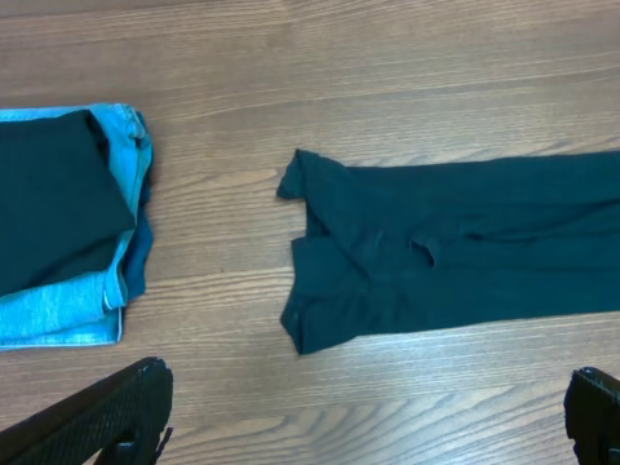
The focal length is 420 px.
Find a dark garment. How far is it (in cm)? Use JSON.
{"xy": [44, 217], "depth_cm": 38.1}
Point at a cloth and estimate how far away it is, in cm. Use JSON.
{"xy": [62, 314], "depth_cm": 40.6}
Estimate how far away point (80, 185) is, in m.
0.384
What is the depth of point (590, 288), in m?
0.488
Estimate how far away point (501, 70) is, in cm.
55.9
